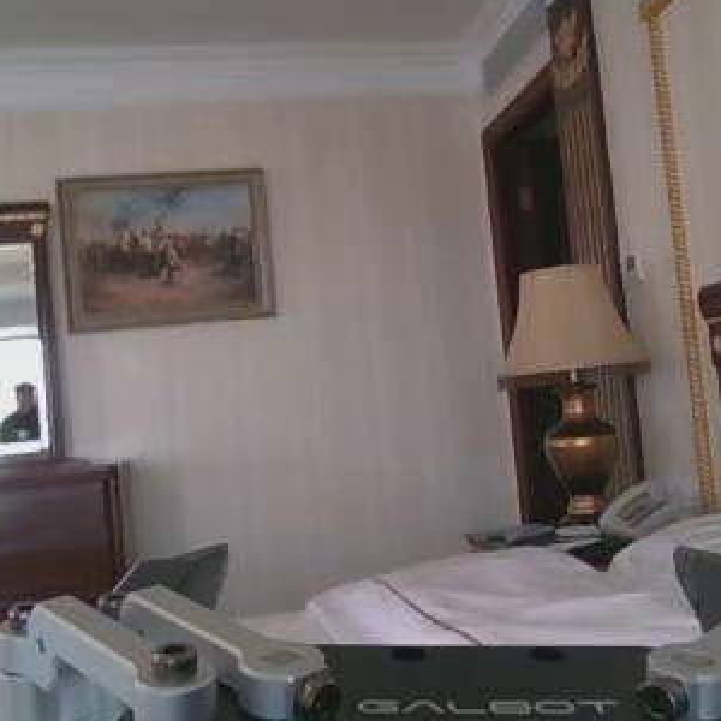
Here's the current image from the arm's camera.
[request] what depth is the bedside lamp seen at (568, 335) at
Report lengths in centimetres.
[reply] ~256.4 cm.
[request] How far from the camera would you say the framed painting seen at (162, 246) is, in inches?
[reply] ~145.3 in.
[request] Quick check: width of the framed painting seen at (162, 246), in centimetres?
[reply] ~78.3 cm.
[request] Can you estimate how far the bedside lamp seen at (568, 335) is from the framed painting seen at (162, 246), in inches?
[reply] ~72.2 in.
